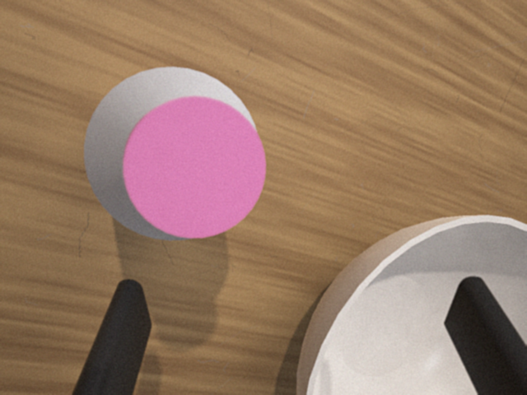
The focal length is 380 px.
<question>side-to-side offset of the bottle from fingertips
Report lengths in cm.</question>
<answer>left 2.8</answer>
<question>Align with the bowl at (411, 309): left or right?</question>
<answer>right</answer>
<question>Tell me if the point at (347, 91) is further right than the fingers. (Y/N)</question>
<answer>Y.</answer>
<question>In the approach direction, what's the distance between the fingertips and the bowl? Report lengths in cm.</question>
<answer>9.1</answer>
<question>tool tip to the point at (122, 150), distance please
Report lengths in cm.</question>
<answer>6.2</answer>
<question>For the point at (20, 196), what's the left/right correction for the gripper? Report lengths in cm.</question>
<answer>left 11.4</answer>
